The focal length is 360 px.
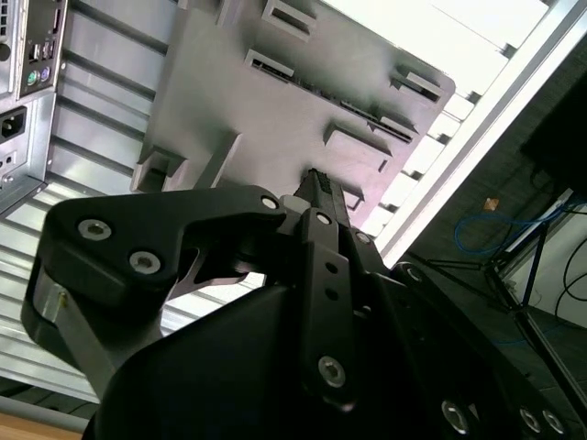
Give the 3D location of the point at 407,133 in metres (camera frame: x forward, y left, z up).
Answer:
(0.284, -0.090, 0.066)

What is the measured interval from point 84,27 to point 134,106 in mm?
66

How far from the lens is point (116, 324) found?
73 millimetres

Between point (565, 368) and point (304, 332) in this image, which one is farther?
point (565, 368)

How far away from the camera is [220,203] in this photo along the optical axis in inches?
4.22

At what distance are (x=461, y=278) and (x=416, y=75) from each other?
1301 millimetres

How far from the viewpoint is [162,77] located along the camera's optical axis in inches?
11.47

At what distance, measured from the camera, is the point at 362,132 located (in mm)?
307

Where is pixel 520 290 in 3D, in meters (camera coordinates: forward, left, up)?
(1.285, -0.814, -0.261)

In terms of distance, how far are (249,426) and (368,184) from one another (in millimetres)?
293

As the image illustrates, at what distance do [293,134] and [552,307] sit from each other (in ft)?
4.870

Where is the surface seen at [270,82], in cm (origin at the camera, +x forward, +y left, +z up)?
(28.8, 1.8, 10.7)

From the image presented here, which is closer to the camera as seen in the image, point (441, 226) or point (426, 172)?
point (426, 172)

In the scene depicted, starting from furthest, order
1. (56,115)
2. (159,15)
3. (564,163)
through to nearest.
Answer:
(564,163), (56,115), (159,15)

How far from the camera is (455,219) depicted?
1309mm

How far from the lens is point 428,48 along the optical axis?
0.276 m

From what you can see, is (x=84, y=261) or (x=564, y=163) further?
(x=564, y=163)

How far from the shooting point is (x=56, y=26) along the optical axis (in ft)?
0.849

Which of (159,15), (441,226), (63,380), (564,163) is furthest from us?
(441,226)

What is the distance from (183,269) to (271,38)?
22.7 cm

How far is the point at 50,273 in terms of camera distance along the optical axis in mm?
74

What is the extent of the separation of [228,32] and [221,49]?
0.013 m

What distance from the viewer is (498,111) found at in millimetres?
301
